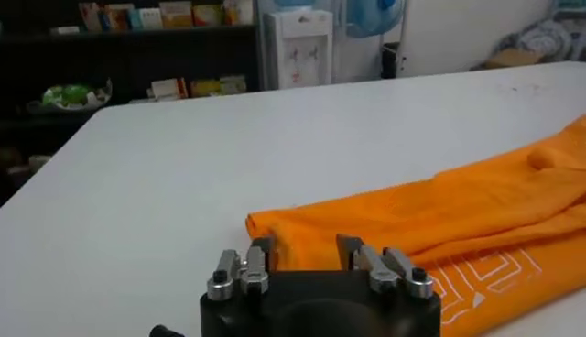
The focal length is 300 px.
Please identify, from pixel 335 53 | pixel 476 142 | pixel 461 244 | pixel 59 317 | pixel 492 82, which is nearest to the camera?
pixel 59 317

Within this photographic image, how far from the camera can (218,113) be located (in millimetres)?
570

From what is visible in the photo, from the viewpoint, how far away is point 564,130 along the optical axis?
445 millimetres

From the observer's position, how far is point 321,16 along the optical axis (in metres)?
1.44

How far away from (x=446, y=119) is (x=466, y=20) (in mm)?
1975

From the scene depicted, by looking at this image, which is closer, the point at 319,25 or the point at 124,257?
the point at 124,257

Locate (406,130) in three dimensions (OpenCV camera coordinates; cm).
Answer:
(17.9, -6.8, 47.8)

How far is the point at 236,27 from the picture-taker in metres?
1.47

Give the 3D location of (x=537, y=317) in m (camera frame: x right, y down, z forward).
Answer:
(0.189, 0.112, 0.232)

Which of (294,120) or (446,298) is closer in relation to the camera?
(446,298)

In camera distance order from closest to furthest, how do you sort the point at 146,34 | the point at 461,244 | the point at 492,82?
the point at 461,244 < the point at 492,82 < the point at 146,34

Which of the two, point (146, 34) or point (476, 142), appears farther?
point (146, 34)

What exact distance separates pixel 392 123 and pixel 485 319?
0.34m

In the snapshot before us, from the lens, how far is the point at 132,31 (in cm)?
143.7

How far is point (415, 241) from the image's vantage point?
268mm

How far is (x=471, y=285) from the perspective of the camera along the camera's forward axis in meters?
0.25

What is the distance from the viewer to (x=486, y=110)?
21.35 inches

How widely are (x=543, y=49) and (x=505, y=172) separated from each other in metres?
2.37

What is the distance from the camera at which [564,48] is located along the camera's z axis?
2.01 m

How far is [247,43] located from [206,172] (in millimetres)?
1524

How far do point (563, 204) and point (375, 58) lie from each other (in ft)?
6.11

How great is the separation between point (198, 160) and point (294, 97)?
28.4 cm

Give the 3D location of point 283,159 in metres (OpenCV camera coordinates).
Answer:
(-0.014, -0.018, 0.412)
